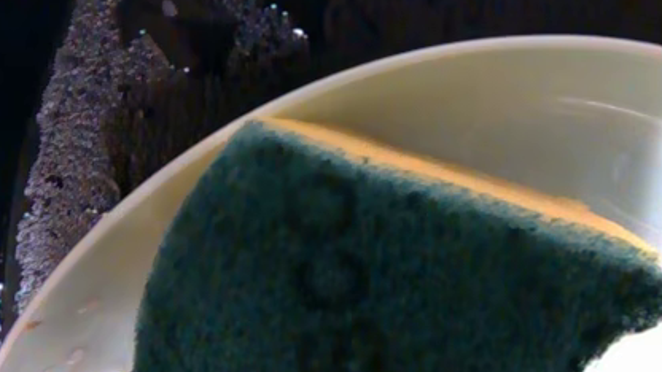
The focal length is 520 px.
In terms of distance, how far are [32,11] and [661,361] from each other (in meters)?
0.14

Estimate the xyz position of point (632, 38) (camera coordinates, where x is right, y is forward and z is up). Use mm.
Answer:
(57, 94, 28)

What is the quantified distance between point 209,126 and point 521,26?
58mm

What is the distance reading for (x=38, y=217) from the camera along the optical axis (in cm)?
9.1

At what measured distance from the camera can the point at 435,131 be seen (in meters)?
0.09

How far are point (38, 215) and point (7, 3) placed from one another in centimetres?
3.4

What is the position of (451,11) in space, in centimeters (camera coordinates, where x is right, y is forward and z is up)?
(2.1, 8.9, 3.0)

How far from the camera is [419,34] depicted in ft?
0.29

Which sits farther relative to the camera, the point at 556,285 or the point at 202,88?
the point at 202,88

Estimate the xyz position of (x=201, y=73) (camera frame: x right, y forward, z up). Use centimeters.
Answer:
(-2.1, 8.8, 1.9)

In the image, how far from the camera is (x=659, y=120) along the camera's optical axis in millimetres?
92

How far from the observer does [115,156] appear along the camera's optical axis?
8.9cm

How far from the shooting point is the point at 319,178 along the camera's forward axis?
6.7 cm

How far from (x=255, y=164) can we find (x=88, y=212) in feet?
0.13

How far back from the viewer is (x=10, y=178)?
89mm

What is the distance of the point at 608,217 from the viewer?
0.328 feet

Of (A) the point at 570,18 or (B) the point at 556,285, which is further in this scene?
(A) the point at 570,18

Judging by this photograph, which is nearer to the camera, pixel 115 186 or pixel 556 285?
pixel 556 285

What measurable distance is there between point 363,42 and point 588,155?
1.86 inches

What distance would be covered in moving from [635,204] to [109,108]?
0.325 ft

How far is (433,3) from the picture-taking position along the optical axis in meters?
0.09
